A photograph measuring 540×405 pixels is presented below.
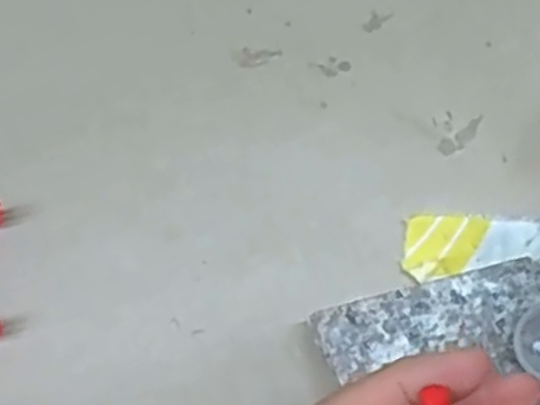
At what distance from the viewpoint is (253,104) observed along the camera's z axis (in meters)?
0.32

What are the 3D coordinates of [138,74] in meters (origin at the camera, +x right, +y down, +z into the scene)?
(-0.052, -0.050, 0.333)

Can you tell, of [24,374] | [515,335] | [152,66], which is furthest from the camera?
[152,66]

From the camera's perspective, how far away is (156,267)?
30.5 centimetres

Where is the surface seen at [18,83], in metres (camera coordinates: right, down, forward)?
(-0.100, -0.047, 0.338)

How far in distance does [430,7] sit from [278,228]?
0.11 metres

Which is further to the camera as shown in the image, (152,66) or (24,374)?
(152,66)

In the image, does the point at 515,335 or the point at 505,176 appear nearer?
the point at 515,335

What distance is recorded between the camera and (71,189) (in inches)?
12.56

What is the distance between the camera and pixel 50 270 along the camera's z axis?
12.22 inches

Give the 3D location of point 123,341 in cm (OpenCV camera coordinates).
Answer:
(-5.2, 5.0, 29.7)

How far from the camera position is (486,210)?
1.012 ft

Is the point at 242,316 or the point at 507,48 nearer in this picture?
the point at 242,316

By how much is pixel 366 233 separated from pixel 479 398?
0.10 m

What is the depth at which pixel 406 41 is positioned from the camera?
332mm

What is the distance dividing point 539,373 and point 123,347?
144 mm

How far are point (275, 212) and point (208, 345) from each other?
5.5cm

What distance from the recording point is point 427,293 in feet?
0.92

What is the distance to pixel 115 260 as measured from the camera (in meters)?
0.31

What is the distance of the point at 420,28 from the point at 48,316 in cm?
18.2

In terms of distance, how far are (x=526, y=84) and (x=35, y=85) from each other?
0.19m

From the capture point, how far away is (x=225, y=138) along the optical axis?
31.9cm

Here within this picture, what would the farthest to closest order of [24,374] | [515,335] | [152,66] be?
[152,66] → [24,374] → [515,335]
